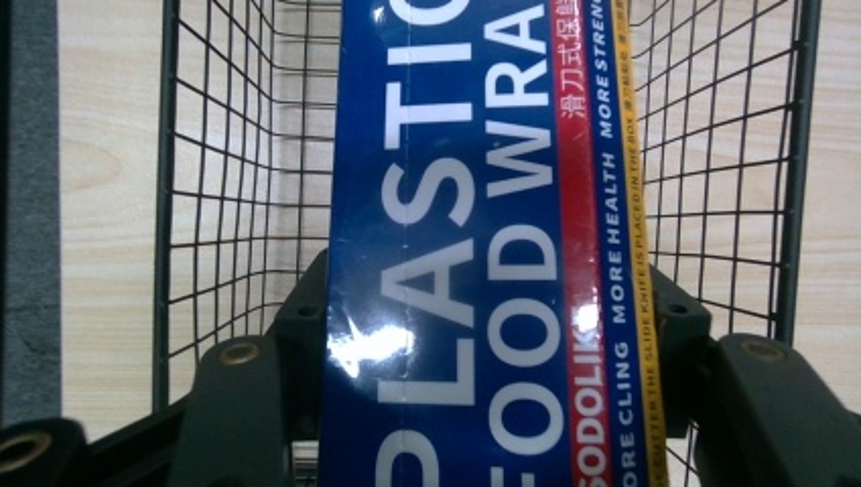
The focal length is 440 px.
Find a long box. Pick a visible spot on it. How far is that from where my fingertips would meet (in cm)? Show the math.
Where the fingertips would meet: pixel (468, 272), depth ~ 11.4 cm
Long box: pixel (492, 390), depth ~ 6.6 cm
Ahead = object depth - fingertip depth = 6.6 - 11.4 = -4.8 cm
Right of the fingertips ~ 0.0 cm
Down from the fingertips ~ 1.5 cm
Total distance = sqrt(ahead**2 + right**2 + down**2) = sqrt((-4.8)**2 + 0.0**2 + 1.5**2) = 5.0 cm
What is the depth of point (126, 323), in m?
0.176
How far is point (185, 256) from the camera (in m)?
0.174
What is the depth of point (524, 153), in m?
0.072
